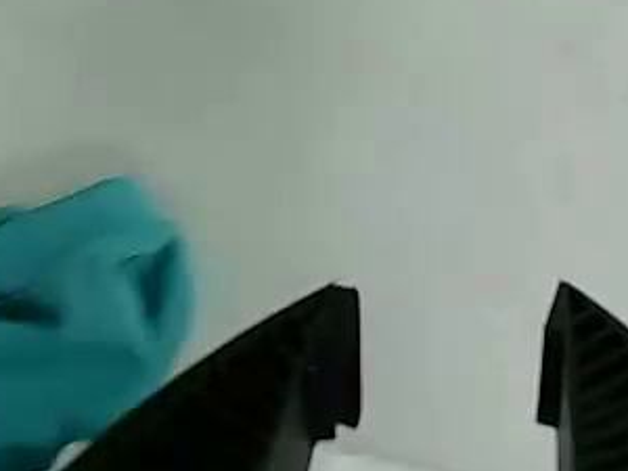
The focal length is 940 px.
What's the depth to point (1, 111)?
Roughly 12.7 in from the viewpoint.
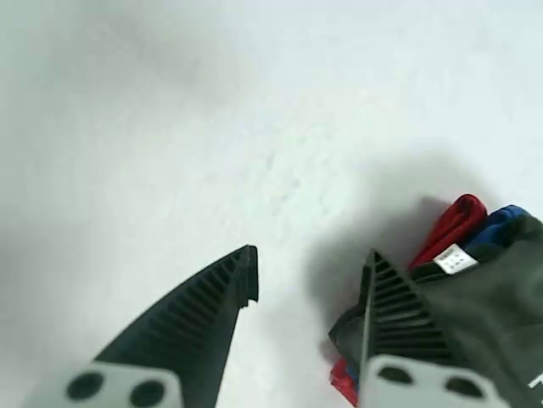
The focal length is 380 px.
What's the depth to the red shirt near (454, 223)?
Roughly 10.0 in from the viewpoint.
